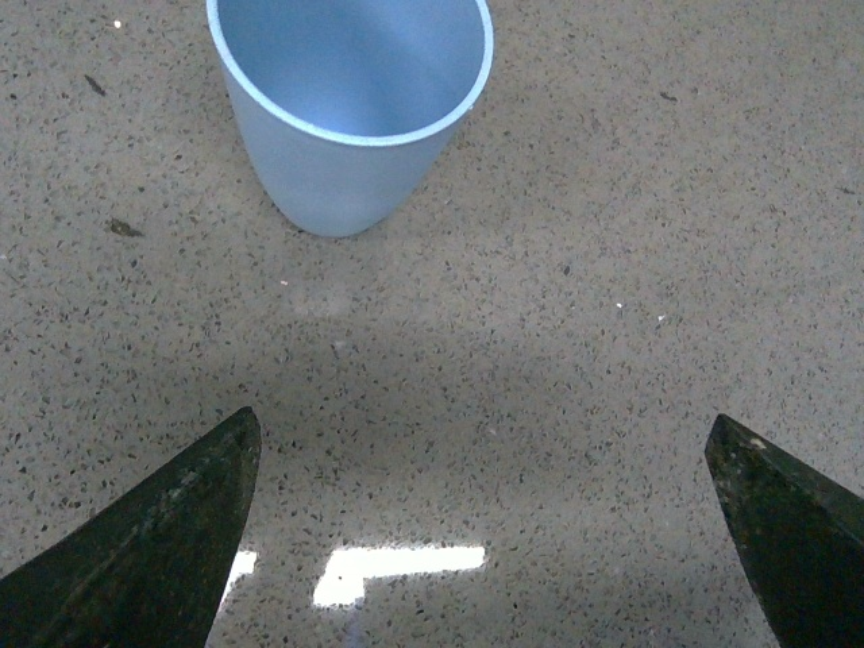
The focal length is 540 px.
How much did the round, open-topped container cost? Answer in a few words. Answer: Can't tell from the photo.
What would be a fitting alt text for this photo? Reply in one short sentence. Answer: A light blue cup stands on a speckled grey surface in front of two dark gripper fingers.
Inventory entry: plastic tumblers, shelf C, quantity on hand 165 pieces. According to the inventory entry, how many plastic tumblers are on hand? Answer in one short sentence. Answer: There are 165 pieces on hand.
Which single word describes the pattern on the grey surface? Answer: Speckled
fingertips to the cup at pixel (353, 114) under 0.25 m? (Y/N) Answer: Y
